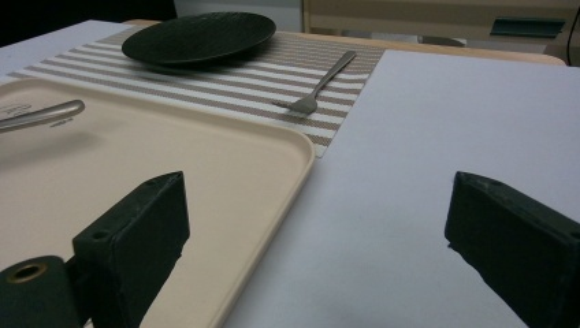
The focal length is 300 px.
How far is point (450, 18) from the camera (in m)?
1.207
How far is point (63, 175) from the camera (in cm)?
22.4
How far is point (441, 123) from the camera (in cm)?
25.3
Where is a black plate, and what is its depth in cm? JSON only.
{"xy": [190, 38], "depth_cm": 43.2}
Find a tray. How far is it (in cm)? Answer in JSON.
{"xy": [77, 160], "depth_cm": 23.7}
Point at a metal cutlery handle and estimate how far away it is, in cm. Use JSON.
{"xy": [69, 108], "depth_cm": 24.1}
